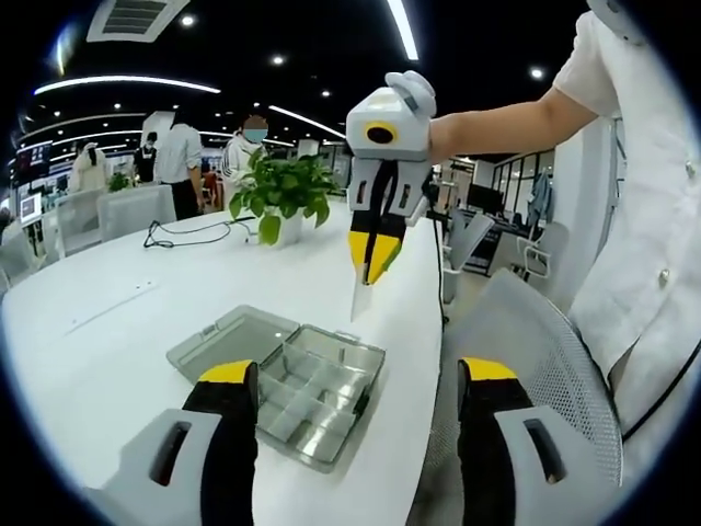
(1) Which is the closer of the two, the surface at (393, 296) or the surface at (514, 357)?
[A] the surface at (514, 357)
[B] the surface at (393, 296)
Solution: A
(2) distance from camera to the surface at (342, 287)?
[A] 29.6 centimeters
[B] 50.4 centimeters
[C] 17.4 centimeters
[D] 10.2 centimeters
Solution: B
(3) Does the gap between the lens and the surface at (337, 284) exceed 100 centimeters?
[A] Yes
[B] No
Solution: B
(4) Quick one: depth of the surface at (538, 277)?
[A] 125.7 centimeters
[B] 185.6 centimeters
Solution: B
